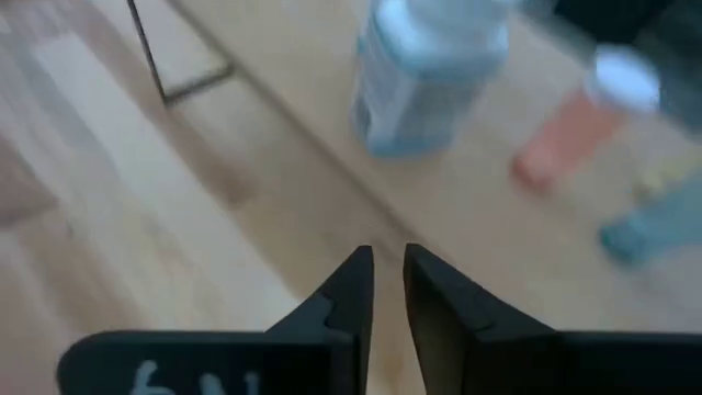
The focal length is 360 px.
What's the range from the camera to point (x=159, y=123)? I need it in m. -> Roughly 0.335m from the viewpoint.
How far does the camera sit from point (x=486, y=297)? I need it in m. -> The camera is 0.071m from point (x=486, y=297).
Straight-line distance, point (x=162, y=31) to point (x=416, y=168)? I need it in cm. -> Roughly 37.5cm in a straight line.
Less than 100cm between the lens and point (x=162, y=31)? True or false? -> True
